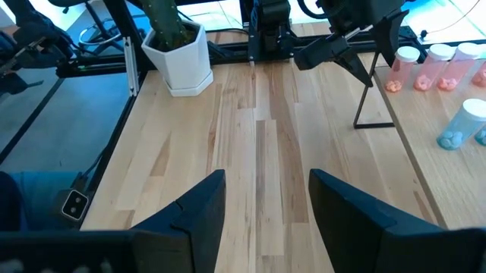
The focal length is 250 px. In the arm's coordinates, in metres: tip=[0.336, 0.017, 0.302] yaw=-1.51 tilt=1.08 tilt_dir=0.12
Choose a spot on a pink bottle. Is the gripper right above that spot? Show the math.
Pink bottle: pixel (441, 51)
Where the gripper would land: below the image
Error right in the image ≈ 0.225 m
Error up in the image ≈ 0.226 m
Image right, in the arm's axes = (cos(yaw), sin(yaw)) = (cos(-1.51), sin(-1.51)) = (0.061, -0.998)
Image up, in the arm's axes = (-sin(yaw), cos(yaw)) = (0.998, 0.061)
Move = error right · image right + error up · image up = 0.225 · (0.061, -0.998) + 0.226 · (0.998, 0.061) = (0.239, -0.211) m
New position = tip + move = (0.336, 0.017) + (0.239, -0.211) = (0.575, -0.194) m
Distance to move = √(0.239² + (-0.211)²) = 0.319 m
Lined up (within 0.02 m)? 0.319 ≥ 0.02, so no
